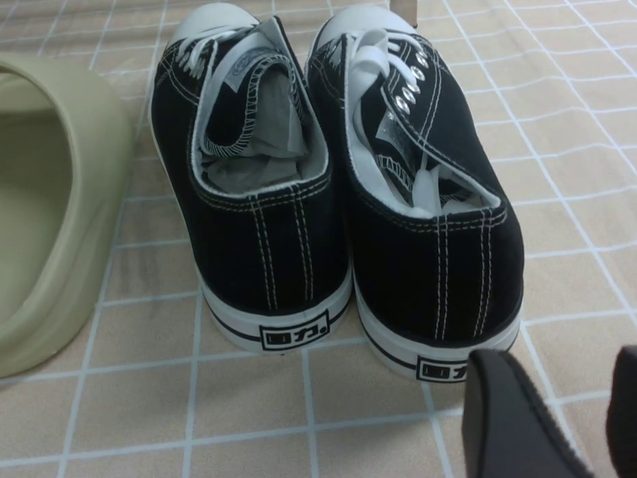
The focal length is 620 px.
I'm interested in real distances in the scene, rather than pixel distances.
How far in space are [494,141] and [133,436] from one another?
0.27 meters

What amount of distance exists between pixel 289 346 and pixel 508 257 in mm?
108

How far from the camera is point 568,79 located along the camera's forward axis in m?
0.44

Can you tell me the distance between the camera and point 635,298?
0.29 metres

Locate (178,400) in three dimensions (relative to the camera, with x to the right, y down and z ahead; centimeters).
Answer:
(-6.1, 7.0, 26.9)

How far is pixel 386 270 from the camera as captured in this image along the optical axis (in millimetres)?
231

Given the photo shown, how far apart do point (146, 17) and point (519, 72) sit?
0.33m

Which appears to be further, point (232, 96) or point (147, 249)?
point (147, 249)

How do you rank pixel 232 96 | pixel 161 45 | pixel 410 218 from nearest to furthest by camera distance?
pixel 410 218 → pixel 232 96 → pixel 161 45

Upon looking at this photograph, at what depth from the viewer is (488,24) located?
0.51m

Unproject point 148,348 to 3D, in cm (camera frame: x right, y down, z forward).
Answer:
(-8.0, 5.2, 29.1)

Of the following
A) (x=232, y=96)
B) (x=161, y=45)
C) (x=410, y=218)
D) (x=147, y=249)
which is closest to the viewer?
(x=410, y=218)

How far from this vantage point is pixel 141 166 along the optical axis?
0.40 metres

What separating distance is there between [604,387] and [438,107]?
0.13m

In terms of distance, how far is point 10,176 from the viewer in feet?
1.14

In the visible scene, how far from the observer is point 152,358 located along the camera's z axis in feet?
0.94

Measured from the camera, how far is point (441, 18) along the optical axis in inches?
20.90

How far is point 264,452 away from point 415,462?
0.195ft

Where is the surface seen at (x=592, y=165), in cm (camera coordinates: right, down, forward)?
(15.9, -4.3, 36.3)

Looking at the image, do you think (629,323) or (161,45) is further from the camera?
(161,45)

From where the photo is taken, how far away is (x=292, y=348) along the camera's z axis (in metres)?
0.28

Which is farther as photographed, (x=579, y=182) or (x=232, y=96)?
(x=579, y=182)
